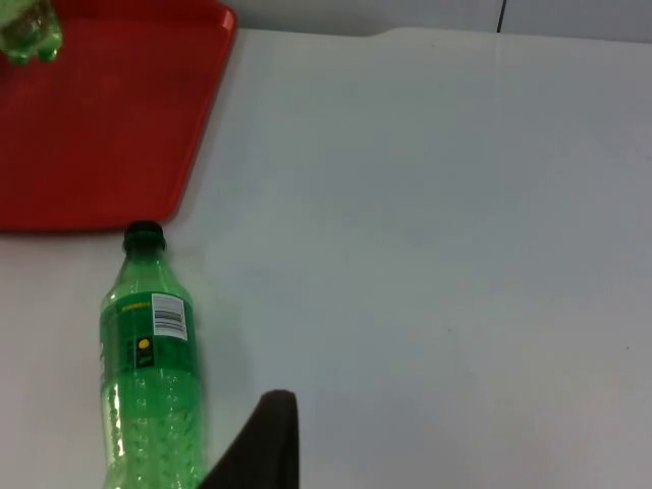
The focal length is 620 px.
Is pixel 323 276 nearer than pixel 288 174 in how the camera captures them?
Yes

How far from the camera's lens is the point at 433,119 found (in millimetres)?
608

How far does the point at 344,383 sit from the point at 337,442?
0.04 meters

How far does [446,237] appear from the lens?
0.51 m

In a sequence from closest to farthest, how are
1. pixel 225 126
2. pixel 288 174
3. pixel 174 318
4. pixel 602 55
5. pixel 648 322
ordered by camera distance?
pixel 174 318, pixel 648 322, pixel 288 174, pixel 225 126, pixel 602 55

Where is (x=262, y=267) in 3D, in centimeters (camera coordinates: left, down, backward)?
(5.0, 0.4, -49.4)

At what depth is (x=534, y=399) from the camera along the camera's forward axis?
0.42m

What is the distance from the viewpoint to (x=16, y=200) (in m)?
0.54

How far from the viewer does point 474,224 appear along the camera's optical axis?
520mm

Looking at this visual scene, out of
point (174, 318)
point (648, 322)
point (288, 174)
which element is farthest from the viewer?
point (288, 174)

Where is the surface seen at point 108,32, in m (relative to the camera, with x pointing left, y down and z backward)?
(0.243, -0.260, -0.706)

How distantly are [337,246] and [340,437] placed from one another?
0.538 ft

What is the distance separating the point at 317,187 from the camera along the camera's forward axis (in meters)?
0.55

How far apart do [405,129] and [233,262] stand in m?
0.22

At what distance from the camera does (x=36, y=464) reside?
0.40m

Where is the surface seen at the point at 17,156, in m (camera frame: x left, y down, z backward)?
(0.282, -0.097, -0.576)

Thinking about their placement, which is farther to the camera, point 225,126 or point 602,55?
point 602,55

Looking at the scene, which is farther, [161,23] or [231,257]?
[161,23]

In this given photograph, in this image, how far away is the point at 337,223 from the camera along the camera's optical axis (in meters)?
0.52

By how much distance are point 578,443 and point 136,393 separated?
0.28 metres

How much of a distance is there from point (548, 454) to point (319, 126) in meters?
0.36

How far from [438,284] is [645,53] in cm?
40.2

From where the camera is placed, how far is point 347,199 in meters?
0.54
